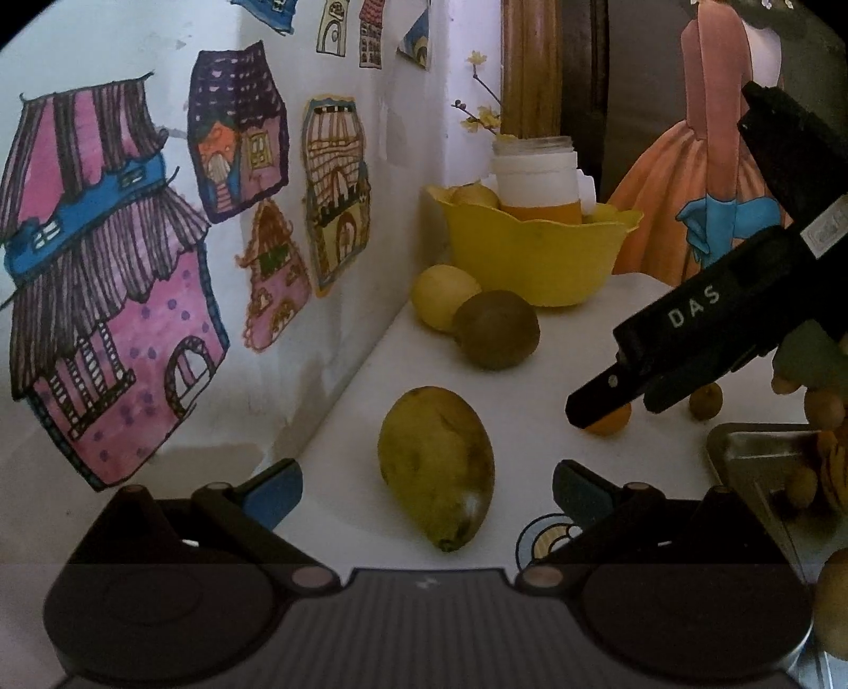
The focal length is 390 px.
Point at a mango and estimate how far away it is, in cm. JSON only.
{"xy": [438, 467], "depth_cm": 15.1}
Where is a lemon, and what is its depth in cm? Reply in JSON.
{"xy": [444, 297], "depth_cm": 29.6}
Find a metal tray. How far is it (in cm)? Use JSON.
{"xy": [753, 461], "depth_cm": 19.0}
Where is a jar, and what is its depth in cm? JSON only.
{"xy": [536, 178], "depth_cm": 30.4}
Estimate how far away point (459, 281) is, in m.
0.30
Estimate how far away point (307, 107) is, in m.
0.15
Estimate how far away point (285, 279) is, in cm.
15.5
